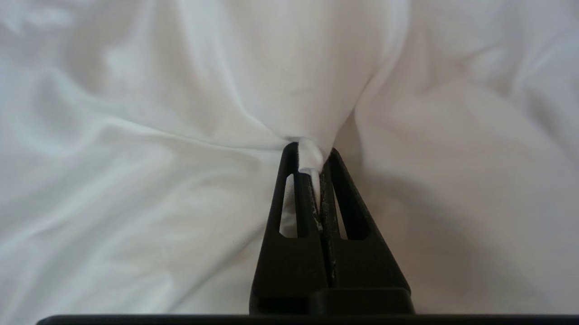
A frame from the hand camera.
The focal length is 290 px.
(1) Camera distance of the spot at pixel (407,108) in meters? Just the number.
Solution: 0.143
